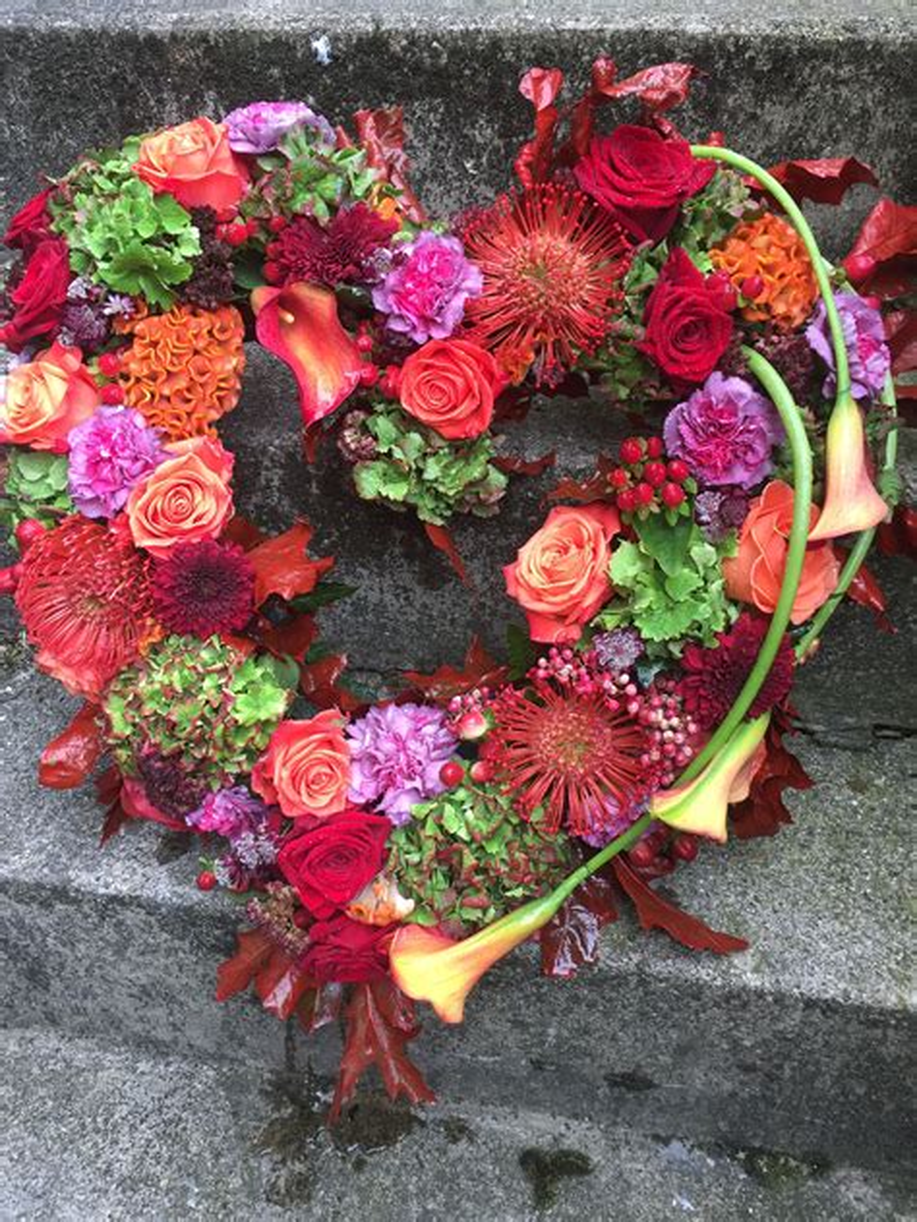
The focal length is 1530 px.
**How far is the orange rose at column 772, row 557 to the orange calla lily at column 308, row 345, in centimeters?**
Around 28.3 centimeters, point to point.

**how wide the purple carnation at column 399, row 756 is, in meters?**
Roughly 0.061 meters.

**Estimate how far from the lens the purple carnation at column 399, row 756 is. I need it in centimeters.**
Roughly 84.1 centimeters.

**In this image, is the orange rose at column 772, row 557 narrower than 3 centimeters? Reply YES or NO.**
NO

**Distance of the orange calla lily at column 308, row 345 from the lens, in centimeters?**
86.1 centimeters or so.

